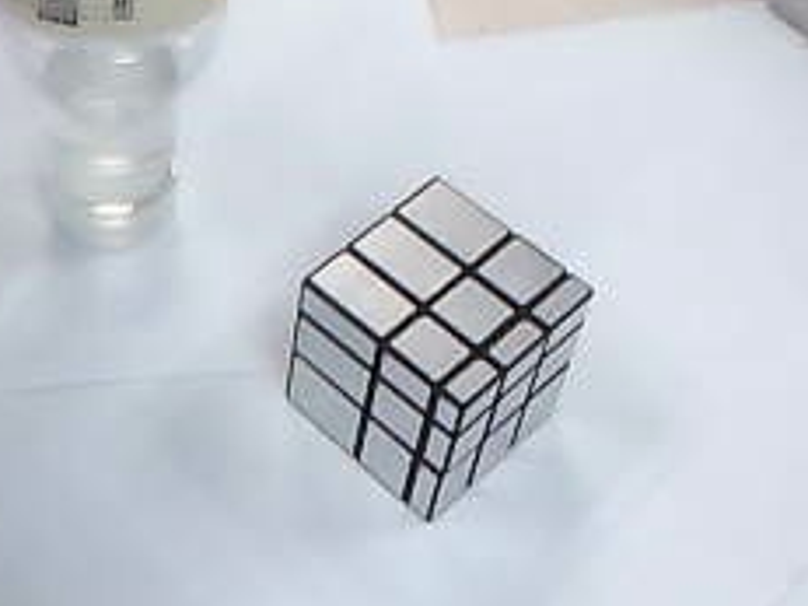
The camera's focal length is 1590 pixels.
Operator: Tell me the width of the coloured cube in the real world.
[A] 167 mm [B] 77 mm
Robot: [B] 77 mm
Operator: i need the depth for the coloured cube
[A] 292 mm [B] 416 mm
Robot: [B] 416 mm
